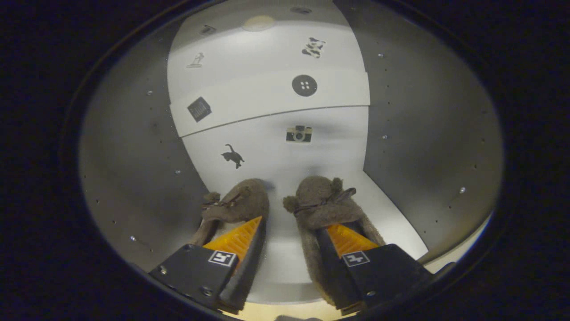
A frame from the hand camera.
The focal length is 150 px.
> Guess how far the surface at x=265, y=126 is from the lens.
Roughly 0.21 m
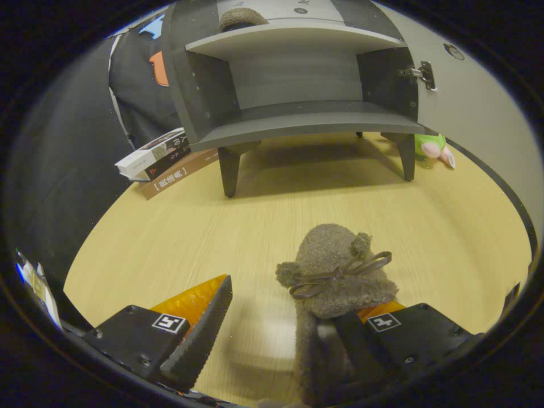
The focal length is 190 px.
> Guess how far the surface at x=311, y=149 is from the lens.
Roughly 0.45 m
